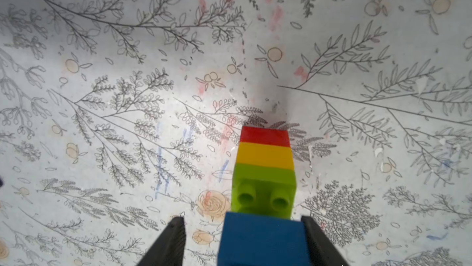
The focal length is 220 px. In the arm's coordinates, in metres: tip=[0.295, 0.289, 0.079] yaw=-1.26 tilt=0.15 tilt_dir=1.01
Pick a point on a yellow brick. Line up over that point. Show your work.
Yellow brick: at (263, 155)
Going straight down, the gripper lands at: (243, 228)
Offset right in the image ≈ 0.007 m
Offset up in the image ≈ 0.012 m
Image right, in the arm's axes = (cos(yaw), sin(yaw)) = (cos(-1.26), sin(-1.26)) = (0.306, -0.952)
Image up, in the arm's axes = (-sin(yaw), cos(yaw)) = (0.952, 0.306)
Move = offset right * image right + offset up * image up = 0.007 * (0.306, -0.952) + 0.012 * (0.952, 0.306) = (0.014, -0.003) m
New position = tip + move = (0.295, 0.289) + (0.014, -0.003) = (0.309, 0.286) m
Distance to move = sqrt(0.014^2 + (-0.003)^2) = 0.014 m
Lined up to begin with (within 0.02 m)? 0.014 < 0.02, so yes
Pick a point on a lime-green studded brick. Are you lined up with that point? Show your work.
Lime-green studded brick: at (263, 186)
Going straight down, the gripper lands at: (243, 228)
Offset right in the image ≈ 0.008 m
Offset up in the image ≈ 0.008 m
Image right, in the arm's axes = (cos(yaw), sin(yaw)) = (cos(-1.26), sin(-1.26)) = (0.306, -0.952)
Image up, in the arm's axes = (-sin(yaw), cos(yaw)) = (0.952, 0.306)
Move = offset right * image right + offset up * image up = 0.008 * (0.306, -0.952) + 0.008 * (0.952, 0.306) = (0.010, -0.005) m
New position = tip + move = (0.295, 0.289) + (0.010, -0.005) = (0.305, 0.284) m
Distance to move = sqrt(0.010^2 + (-0.005)^2) = 0.011 m
Lined up (within 0.02 m)? 0.011 < 0.02, so yes
